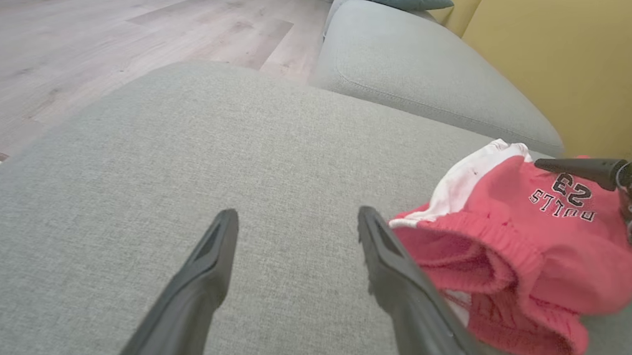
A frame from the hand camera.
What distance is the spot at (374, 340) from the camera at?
173 millimetres.

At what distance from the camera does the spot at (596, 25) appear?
756 millimetres.

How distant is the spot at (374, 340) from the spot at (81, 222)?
195 millimetres.

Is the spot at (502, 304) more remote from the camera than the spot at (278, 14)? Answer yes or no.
No.

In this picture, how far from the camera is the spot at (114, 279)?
160 millimetres.

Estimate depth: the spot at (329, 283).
191 millimetres.

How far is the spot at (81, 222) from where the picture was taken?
181 millimetres.

